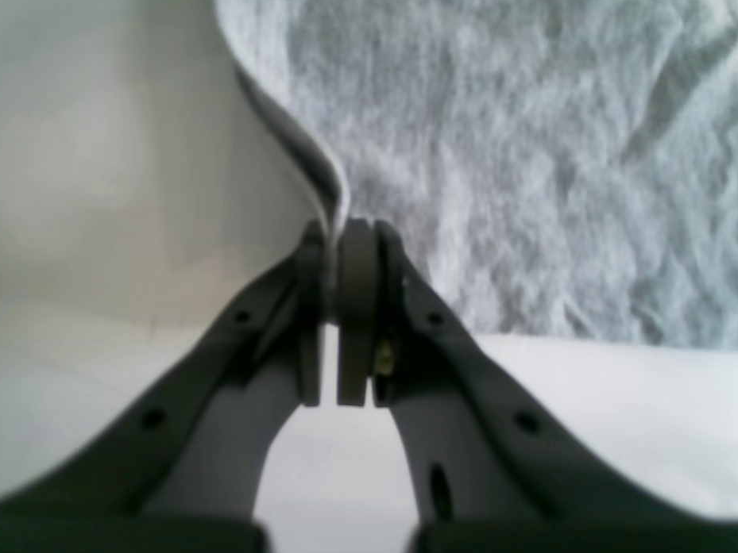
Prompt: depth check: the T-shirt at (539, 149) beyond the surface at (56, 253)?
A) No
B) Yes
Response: B)

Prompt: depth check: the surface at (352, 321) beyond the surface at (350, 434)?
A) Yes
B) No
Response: B)

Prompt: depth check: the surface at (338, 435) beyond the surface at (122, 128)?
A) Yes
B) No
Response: A)

